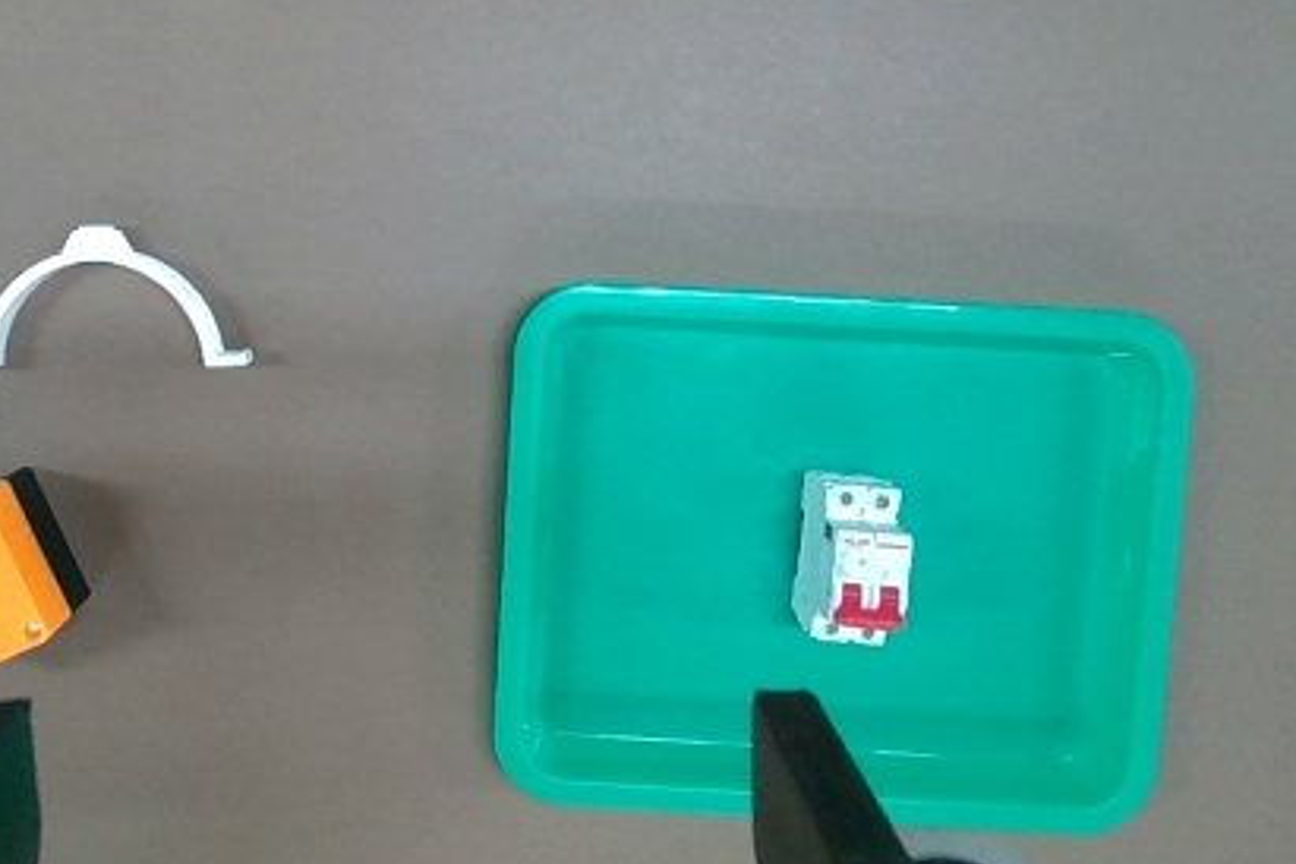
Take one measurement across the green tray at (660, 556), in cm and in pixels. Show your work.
Real span ~ 33.2 cm
Edge pixels: (504, 541), (1174, 578)
Span in pixels = sqrt((1174 - 504)**2 + (578 - 541)**2) = 671 px
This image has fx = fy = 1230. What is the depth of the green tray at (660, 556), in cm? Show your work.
Distance from the camera = focal length * real span / span in pixels = 1230 * 33.2 / 671 = 60.9 cm
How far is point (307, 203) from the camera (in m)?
0.621
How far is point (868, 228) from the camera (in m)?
0.616
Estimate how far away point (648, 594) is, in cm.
63.0
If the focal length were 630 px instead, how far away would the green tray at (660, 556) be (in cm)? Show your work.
Distance from the camera = focal length * real span / span in pixels = 630 * 33.2 / 671 = 31.2 cm
